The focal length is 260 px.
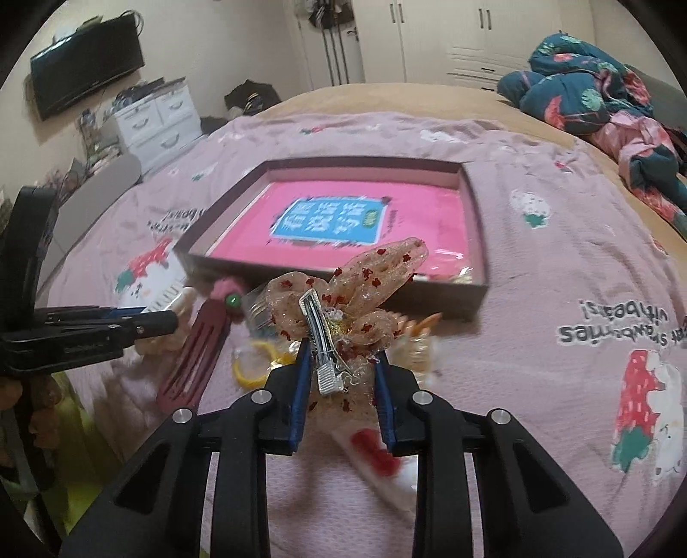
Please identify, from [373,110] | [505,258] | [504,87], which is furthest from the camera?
[504,87]

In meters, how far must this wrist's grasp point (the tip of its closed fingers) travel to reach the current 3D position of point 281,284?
0.051

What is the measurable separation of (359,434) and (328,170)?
1.140 feet

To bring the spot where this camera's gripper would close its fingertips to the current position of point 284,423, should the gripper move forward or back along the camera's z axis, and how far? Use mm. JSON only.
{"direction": "back", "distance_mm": 62}

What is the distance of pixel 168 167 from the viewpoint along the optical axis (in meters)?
0.570

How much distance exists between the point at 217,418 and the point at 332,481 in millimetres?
101

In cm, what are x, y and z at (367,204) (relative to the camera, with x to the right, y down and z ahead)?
(3.2, -9.5, 31.1)

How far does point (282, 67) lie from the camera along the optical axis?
2236mm

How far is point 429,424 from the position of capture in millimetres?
64

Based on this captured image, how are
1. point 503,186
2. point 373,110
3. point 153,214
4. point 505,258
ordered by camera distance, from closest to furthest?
point 505,258, point 503,186, point 153,214, point 373,110

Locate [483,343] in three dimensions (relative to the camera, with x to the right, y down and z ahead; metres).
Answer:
(0.107, 0.046, 0.175)

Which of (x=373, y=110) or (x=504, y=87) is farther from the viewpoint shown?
(x=504, y=87)

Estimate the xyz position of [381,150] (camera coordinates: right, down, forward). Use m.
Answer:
(0.069, -0.225, 0.406)

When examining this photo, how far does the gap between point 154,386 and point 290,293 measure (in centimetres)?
16.8

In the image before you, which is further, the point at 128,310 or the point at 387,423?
the point at 128,310

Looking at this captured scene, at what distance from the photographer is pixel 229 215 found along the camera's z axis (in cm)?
32.7

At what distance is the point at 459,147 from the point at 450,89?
1.065 metres

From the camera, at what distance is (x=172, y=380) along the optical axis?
17.7 centimetres

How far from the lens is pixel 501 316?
0.608 ft

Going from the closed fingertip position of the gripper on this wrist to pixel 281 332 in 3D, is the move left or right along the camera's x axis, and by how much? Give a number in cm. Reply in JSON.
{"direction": "left", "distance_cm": 3.2}

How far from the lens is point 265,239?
291mm

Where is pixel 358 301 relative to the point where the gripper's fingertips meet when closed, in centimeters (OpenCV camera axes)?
(0.8, -2.7, 0.7)

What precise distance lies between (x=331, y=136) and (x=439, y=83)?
87.52 inches

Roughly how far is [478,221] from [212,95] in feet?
7.897

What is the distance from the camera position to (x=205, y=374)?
186 millimetres

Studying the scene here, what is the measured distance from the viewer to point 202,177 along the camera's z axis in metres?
0.460

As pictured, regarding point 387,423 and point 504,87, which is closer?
point 387,423
